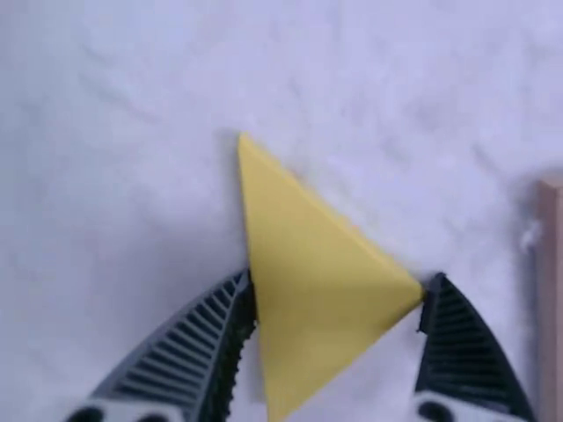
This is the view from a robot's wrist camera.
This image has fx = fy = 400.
The straight-line distance between the yellow triangle at <308, 282> and the spot at <16, 308> is 3 inches.
The actual distance between the spot at <213, 254> and the spot at <42, 85> is close to 2 inches.
The z-distance from the camera to the yellow triangle at <308, 282> is 5 inches.
The estimated distance from the spot at <456, 185> to the spot at <187, 359> is 3 inches.
